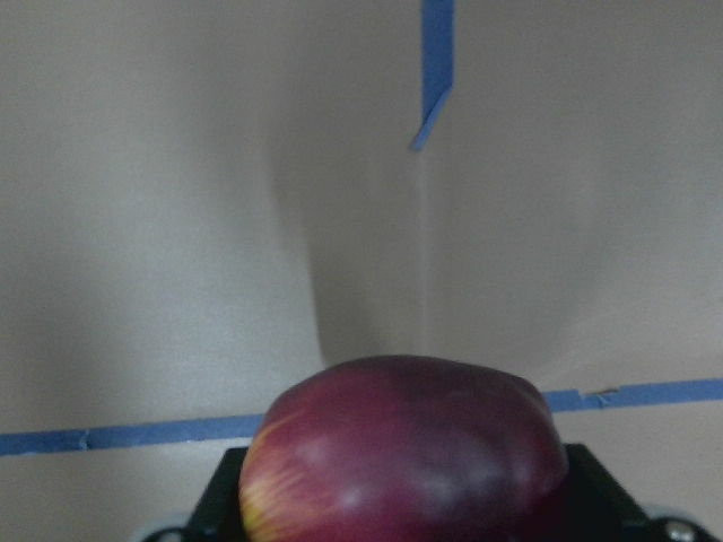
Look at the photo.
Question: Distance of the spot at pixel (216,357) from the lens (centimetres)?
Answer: 19.3cm

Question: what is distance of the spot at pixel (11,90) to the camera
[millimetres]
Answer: 161mm

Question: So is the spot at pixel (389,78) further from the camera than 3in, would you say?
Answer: yes

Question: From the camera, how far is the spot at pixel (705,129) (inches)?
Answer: 6.8in

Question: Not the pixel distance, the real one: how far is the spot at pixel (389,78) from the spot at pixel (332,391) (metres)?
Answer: 0.097m

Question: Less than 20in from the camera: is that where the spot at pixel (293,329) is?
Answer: yes

